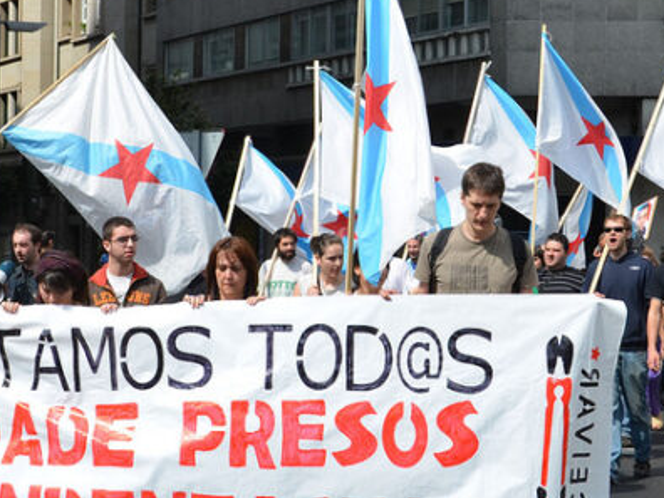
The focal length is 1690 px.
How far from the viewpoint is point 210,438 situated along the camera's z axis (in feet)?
23.3

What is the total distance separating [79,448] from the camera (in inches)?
282

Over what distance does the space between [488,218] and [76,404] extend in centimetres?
193

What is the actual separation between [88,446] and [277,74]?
34456mm

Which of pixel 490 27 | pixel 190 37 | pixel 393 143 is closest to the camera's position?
pixel 393 143

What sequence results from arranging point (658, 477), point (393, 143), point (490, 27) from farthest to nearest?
1. point (490, 27)
2. point (658, 477)
3. point (393, 143)

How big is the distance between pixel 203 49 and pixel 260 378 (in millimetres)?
38706

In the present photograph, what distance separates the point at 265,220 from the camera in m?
18.6

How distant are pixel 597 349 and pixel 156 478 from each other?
76.2 inches

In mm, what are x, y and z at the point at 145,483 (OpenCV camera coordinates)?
(-774, 973, 7051)

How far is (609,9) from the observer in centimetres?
3365

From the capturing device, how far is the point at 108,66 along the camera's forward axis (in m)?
11.7

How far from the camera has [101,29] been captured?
50.8 m

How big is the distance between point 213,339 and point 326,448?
68 centimetres

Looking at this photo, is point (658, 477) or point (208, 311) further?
point (658, 477)

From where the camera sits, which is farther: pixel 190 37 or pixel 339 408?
pixel 190 37

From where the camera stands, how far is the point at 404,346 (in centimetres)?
709

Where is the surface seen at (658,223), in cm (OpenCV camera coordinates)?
(667, -52, 3440)

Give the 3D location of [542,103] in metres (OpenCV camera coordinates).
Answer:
(1.80, -1.25, 14.45)

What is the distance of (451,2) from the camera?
117 ft

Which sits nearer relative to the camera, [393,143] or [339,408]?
[339,408]

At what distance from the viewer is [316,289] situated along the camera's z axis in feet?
36.5

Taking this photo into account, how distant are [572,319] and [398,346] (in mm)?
741
